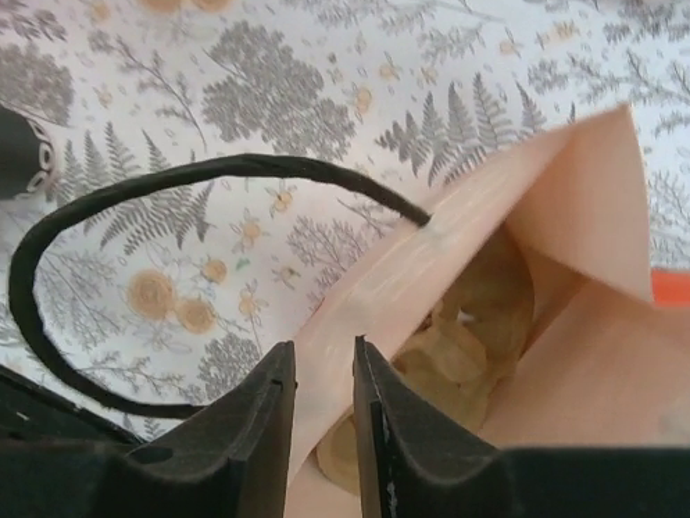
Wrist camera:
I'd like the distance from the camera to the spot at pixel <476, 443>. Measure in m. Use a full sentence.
In camera coordinates, the spot at pixel <476, 443> has a depth of 0.081 m.
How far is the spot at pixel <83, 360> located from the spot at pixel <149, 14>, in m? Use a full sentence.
The segment joining the spot at pixel <83, 360> and the spot at pixel <149, 14> has a length of 0.282 m.
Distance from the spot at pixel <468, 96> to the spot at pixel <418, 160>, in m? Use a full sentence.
The 3D distance between the spot at pixel <418, 160> and the spot at pixel <468, 96> comes to 0.058 m.
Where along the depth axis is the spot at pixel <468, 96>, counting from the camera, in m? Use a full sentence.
Measured from the camera, the spot at pixel <468, 96> is 0.409 m away.
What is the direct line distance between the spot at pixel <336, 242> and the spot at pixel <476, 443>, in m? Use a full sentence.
The estimated distance from the spot at pixel <476, 443> to the spot at pixel <336, 242> is 0.344 m.
